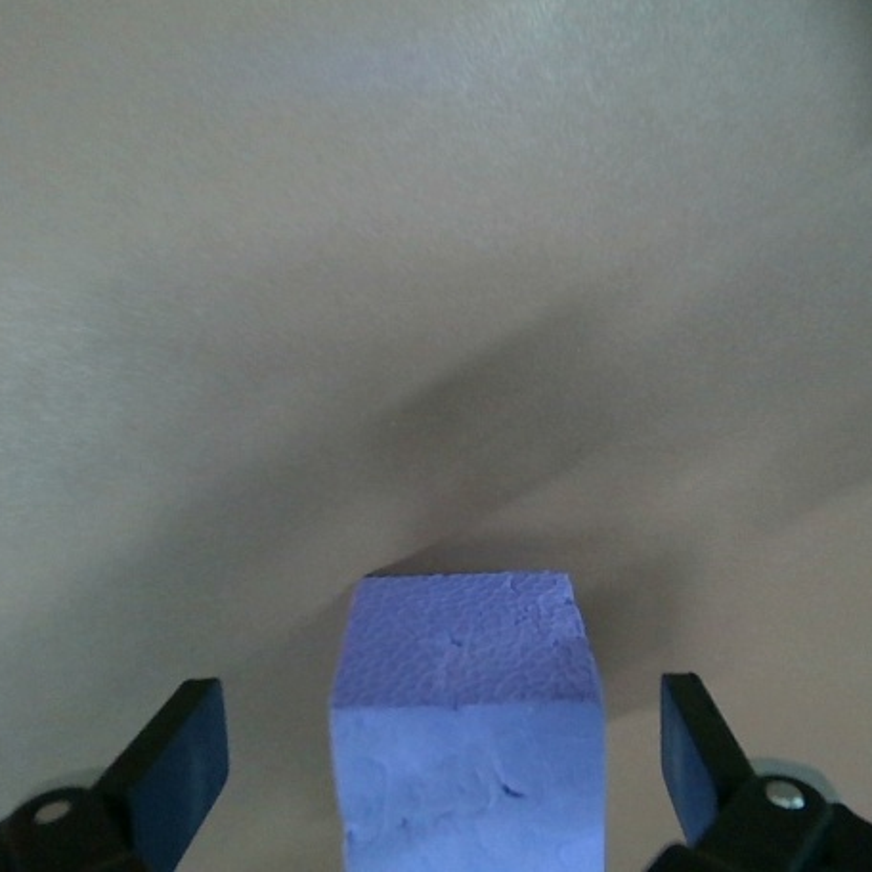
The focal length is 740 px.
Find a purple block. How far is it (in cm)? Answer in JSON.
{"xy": [465, 718], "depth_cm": 15.0}
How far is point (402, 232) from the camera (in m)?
0.18
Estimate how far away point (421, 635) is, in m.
0.18
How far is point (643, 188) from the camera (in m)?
0.18
